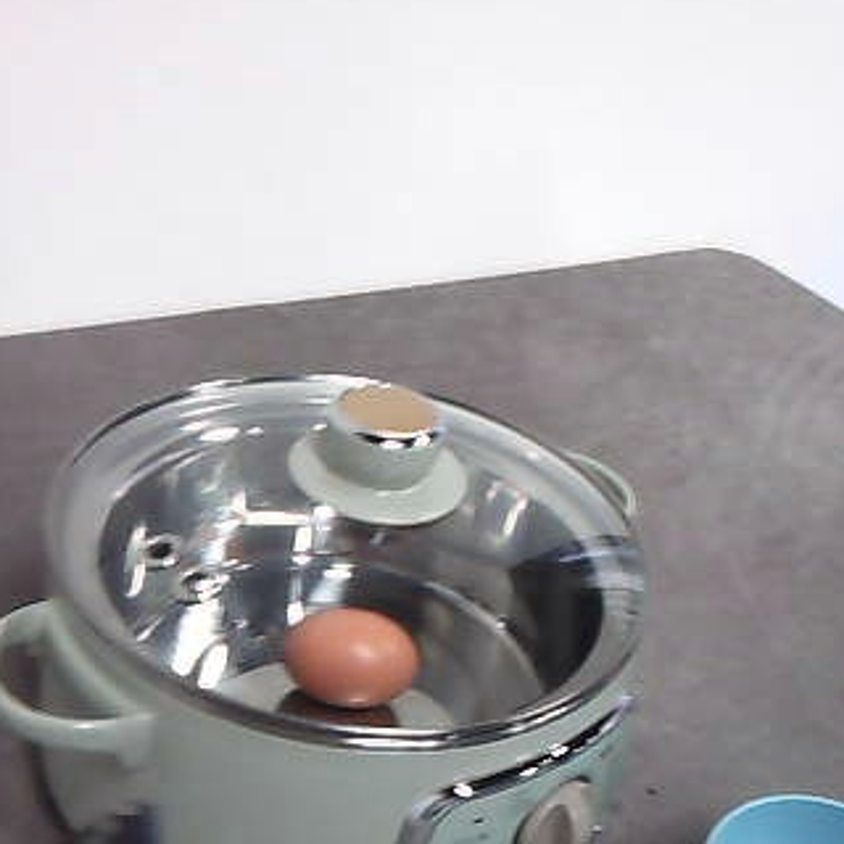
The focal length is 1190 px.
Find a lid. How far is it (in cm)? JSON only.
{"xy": [228, 512], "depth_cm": 52.9}
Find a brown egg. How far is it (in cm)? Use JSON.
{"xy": [352, 658], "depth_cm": 51.4}
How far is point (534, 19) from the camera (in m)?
0.938
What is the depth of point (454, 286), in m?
1.023
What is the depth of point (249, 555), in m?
0.539
